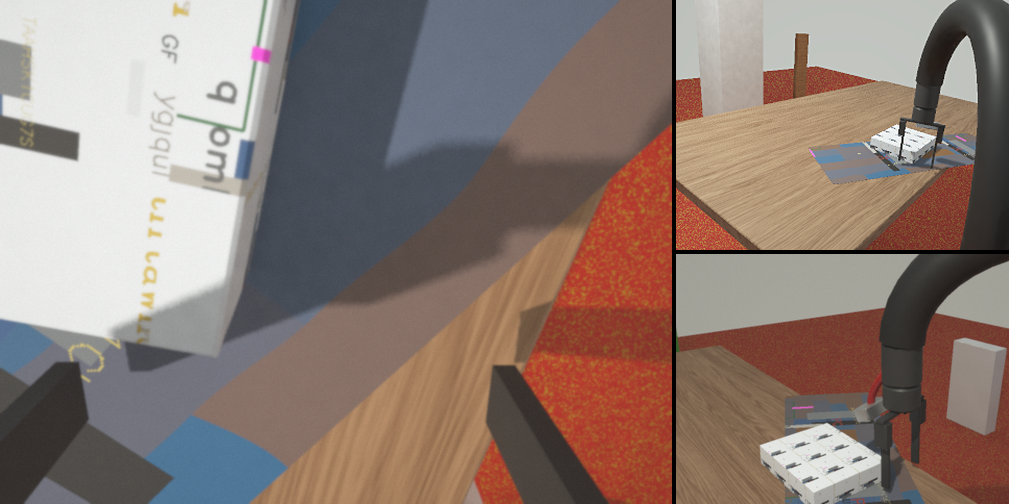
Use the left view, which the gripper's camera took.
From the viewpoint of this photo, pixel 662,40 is 0.097 m away.
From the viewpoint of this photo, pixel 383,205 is 0.106 m away.
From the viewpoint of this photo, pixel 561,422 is 1.154 m away.
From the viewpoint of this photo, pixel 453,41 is 0.095 m away.
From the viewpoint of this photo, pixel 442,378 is 0.122 m away.
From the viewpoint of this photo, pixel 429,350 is 0.119 m away.
